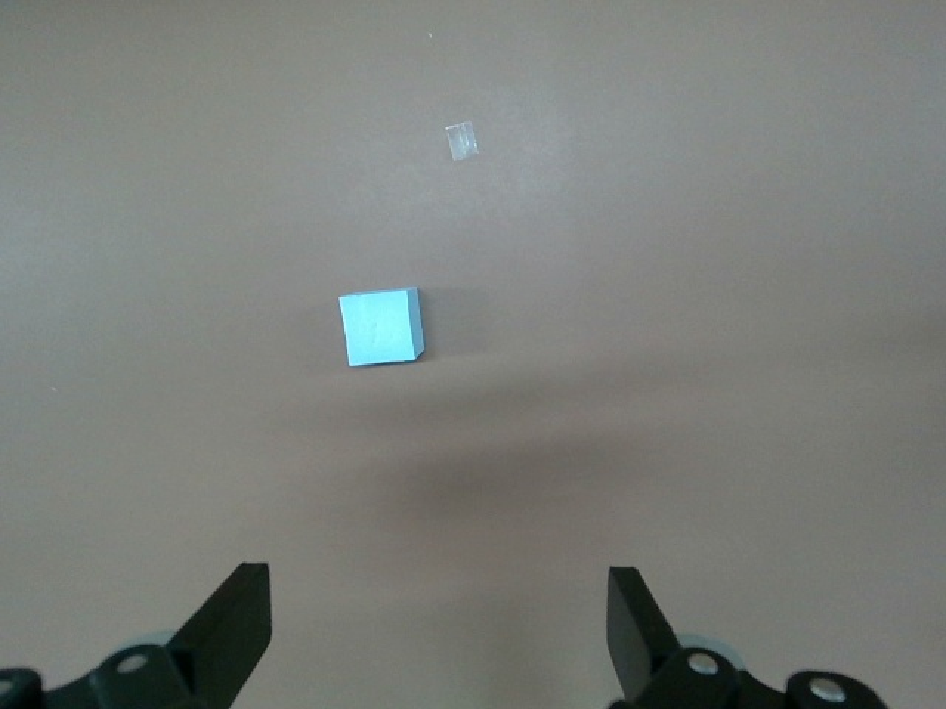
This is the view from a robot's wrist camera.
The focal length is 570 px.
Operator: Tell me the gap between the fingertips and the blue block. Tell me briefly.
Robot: Roughly 14.0 in.
